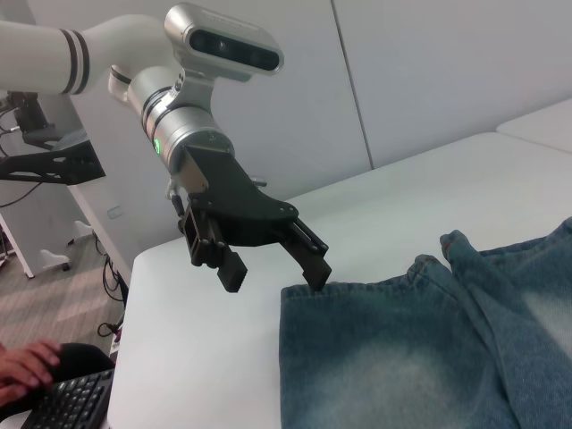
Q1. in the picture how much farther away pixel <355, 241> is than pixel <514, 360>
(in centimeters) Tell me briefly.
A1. Around 28.4 cm, I think.

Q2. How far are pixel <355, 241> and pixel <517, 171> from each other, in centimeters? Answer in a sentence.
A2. The distance is about 23.0 cm.

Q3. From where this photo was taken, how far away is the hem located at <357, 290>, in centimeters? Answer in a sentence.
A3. The hem located at <357, 290> sits about 49.9 cm away.

